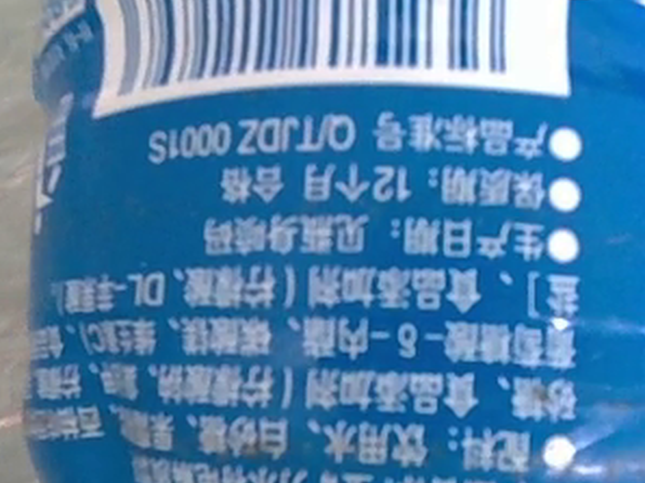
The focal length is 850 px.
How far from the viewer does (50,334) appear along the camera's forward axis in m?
0.071

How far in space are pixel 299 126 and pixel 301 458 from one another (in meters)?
0.022

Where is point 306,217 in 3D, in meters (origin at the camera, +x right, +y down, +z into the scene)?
(-0.001, -0.001, 0.057)

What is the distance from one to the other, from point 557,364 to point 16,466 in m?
0.263

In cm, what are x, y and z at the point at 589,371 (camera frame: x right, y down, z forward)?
(1.8, 0.9, 5.4)

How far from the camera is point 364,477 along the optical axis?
0.175ft

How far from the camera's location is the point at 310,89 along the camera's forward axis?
57 millimetres

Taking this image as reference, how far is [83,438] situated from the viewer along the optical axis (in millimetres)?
67

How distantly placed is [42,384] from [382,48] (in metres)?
0.040

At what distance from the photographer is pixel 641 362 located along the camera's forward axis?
0.056 meters

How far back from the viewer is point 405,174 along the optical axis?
55 mm

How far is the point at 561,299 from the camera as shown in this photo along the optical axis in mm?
54

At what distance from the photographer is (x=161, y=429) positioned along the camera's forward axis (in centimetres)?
6.1

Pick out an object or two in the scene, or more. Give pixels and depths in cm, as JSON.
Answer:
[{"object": "bottle", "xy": [412, 222], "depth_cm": 5.5}]
